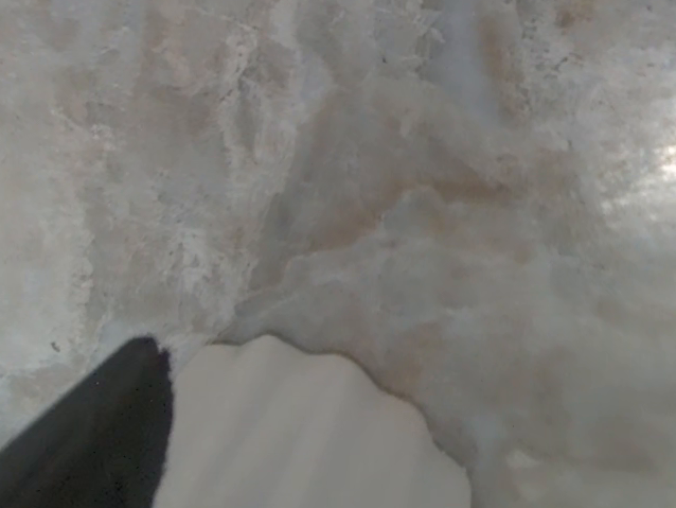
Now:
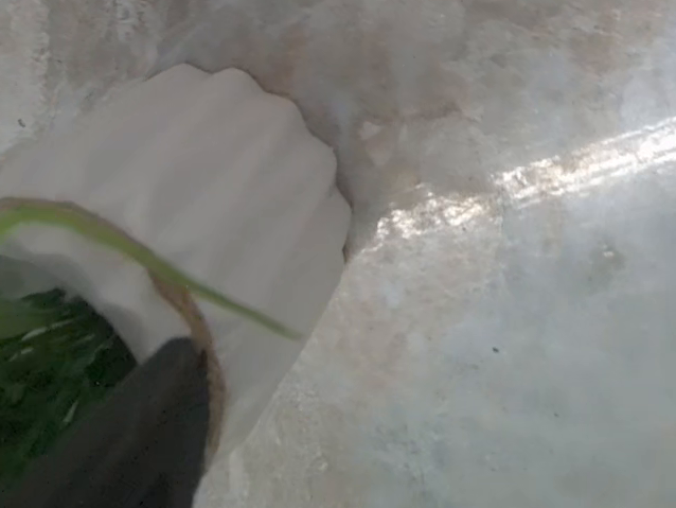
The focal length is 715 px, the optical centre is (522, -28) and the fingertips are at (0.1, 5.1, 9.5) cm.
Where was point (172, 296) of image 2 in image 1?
out of view
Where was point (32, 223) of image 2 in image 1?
out of view
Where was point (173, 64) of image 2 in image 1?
[257, 333]
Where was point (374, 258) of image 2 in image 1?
out of view
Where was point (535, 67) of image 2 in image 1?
out of view
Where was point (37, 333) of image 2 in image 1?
out of view
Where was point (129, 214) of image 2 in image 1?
out of view
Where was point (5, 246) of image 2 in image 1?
out of view
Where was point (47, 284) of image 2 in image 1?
out of view
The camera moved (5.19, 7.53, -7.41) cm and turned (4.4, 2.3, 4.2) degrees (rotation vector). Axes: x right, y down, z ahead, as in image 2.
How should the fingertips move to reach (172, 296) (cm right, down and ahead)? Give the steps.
Same point in image 1: out of view, so can't triangulate
Depth by eye ≈ 17.3 cm
Right of the camera ≈ -8.4 cm
Down from the camera ≈ 7.3 cm
Offset = (right, down, depth) - fingertips = (-8.4, 7.3, 17.3) - (0.1, 5.1, 9.5) = (-8.5, 2.2, 7.8) cm
Is that point where the fingertips would close? no
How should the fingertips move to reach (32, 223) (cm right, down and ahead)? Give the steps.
Same point in image 1: out of view, so can't triangulate
Depth by eye ≈ 16.9 cm
Right of the camera ≈ -11.5 cm
Down from the camera ≈ 5.5 cm
Offset = (right, down, depth) - fingertips = (-11.5, 5.5, 16.9) - (0.1, 5.1, 9.5) = (-11.6, 0.4, 7.4) cm
Is that point where the fingertips would close? no
